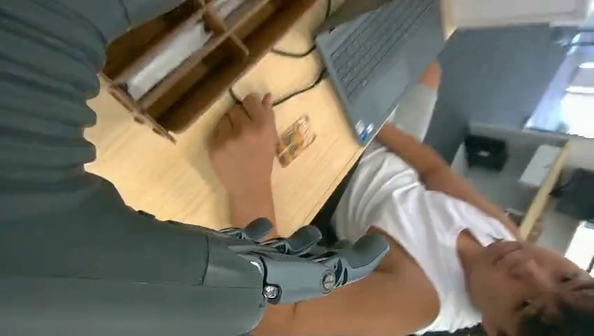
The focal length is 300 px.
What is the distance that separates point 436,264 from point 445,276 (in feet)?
0.091

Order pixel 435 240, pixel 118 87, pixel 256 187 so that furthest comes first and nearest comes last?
pixel 435 240 → pixel 256 187 → pixel 118 87

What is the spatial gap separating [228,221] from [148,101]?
0.270 meters

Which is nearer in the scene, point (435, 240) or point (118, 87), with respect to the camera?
point (118, 87)

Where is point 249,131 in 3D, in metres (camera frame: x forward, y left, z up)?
(0.388, 0.062, 0.050)

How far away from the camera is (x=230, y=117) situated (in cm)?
39.9

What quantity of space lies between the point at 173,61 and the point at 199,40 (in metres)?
0.032

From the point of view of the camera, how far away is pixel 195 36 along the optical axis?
0.883 feet

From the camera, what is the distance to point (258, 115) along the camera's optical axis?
398mm

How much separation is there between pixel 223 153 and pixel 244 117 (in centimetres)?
5.5

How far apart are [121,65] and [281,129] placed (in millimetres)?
246

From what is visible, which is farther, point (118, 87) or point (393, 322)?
point (393, 322)

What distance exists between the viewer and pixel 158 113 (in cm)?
31.7

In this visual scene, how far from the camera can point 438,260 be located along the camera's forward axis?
62.0cm

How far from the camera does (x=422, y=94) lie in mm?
981

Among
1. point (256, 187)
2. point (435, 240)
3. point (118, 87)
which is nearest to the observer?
point (118, 87)

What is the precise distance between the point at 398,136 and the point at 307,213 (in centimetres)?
41.2

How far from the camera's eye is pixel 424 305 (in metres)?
0.551

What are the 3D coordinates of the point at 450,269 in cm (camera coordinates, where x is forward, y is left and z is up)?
(60.9, -31.0, -20.0)

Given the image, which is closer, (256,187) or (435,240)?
(256,187)

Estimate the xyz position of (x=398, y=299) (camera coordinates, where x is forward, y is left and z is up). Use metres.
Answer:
(0.531, -0.177, -0.229)

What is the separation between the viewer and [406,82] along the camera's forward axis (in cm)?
64.1

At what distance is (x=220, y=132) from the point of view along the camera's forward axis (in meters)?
0.402
